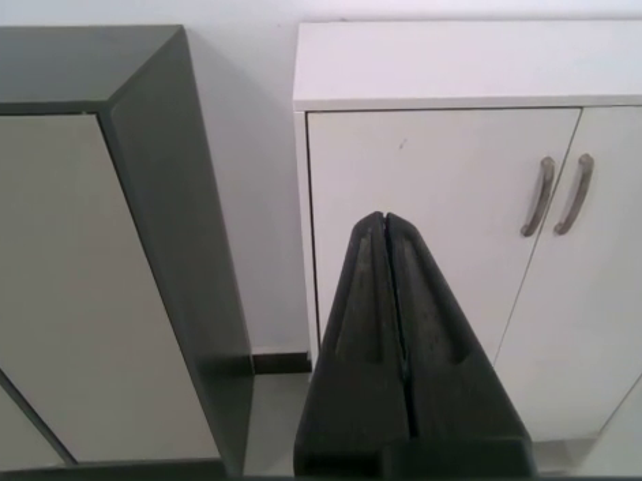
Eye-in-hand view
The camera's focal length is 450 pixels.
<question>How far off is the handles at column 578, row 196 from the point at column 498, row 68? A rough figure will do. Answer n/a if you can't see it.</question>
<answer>17 cm</answer>
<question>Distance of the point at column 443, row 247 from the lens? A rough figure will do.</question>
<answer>55 cm</answer>
